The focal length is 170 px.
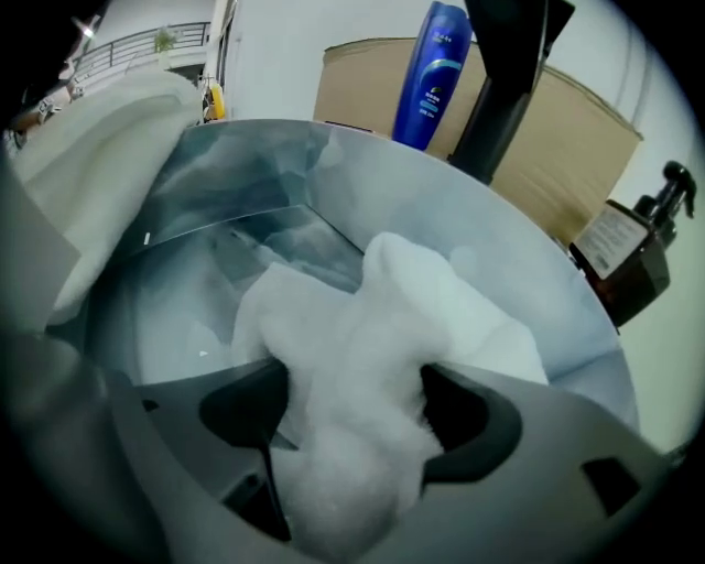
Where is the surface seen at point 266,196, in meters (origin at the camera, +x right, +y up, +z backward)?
(-0.127, 0.122, -0.216)

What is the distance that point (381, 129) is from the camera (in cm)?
23.1

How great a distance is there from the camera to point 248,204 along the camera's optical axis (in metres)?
0.206

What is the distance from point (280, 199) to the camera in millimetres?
236

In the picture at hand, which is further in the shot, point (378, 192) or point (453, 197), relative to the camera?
point (378, 192)

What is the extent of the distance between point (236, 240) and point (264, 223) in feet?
0.166

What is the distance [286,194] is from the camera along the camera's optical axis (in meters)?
0.236

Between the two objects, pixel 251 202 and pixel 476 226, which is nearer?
pixel 476 226

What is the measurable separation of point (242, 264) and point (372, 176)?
16.7 cm

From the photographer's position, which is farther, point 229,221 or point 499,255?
point 229,221

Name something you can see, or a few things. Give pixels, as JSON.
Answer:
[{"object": "towel", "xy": [362, 354]}]

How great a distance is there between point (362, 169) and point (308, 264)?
0.121 metres

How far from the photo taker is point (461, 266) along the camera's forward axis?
12.7 centimetres

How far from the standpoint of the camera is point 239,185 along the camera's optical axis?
0.179 metres

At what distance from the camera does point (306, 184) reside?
24.0 centimetres

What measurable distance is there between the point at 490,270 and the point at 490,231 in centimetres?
3.0

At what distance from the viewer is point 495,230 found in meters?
0.096

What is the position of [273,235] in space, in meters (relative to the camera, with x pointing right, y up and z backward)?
(-0.103, 0.058, -0.204)
